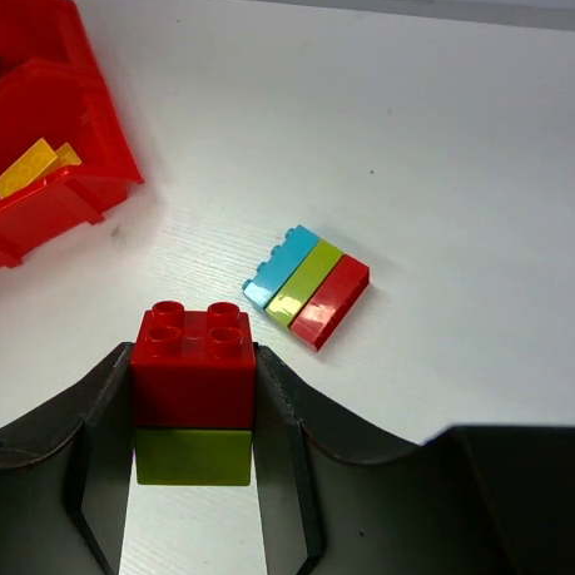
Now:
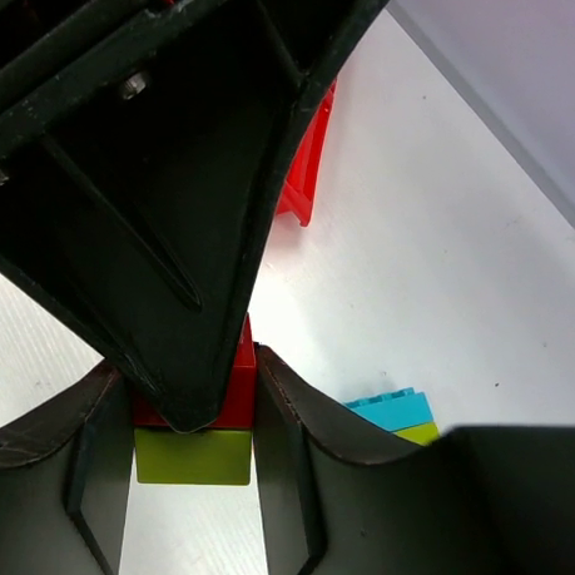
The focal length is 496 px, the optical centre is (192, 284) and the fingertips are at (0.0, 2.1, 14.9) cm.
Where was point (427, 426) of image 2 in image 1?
[318, 249]
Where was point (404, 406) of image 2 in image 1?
[291, 244]
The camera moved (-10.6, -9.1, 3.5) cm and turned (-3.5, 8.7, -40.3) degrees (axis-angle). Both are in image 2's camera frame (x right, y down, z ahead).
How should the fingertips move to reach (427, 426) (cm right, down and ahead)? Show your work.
Same point in image 1: (318, 249)
Lens distortion: small
Without the rotation = (318, 249) rotated by (3.5, -8.7, 40.3) degrees = (249, 285)
Shift in x = 249 - 427 = -178 px
Pixels from centre = 249 - 192 = 57 px
Depth = (focal length · move right - pixels from centre · move ahead) / shift = (496 · (-10.6) - 57 · 3.5) / (-178) = (-5257.6 - 199.5) / (-178) = -5457.1 / (-178) = 30.7 cm
Right of the camera ≈ 14.7 cm
Down from the camera ≈ 8.9 cm
Offset = (right, down, depth) - fingertips = (14.7, 8.9, 30.7) - (0.0, 2.1, 14.9) = (14.7, 6.8, 15.8) cm
Between the fingers? no
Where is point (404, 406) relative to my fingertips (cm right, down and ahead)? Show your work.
Same point in image 1: (291, 244)
Lens distortion: small
Without the rotation = (291, 244) rotated by (3.5, -8.7, 40.3) degrees = (233, 264)
Shift in x = 233 - 404 = -171 px
Pixels from centre = 233 - 192 = 41 px
Depth = (focal length · move right - pixels from centre · move ahead) / shift = (496 · (-10.6) - 41 · 3.5) / (-171) = (-5257.6 - 143.5) / (-171) = -5401.1 / (-171) = 31.6 cm
Right of the camera = (x - centre x) · depth / focal length = (404 - 192) · 31.6 / 496 = 13.5 cm
Down from the camera = (y - centre y) · depth / focal length = (406 - 284) · 31.6 / 496 = 7.8 cm
Offset = (right, down, depth) - fingertips = (13.5, 7.8, 31.6) - (0.0, 2.1, 14.9) = (13.5, 5.7, 16.7) cm
Between the fingers? no
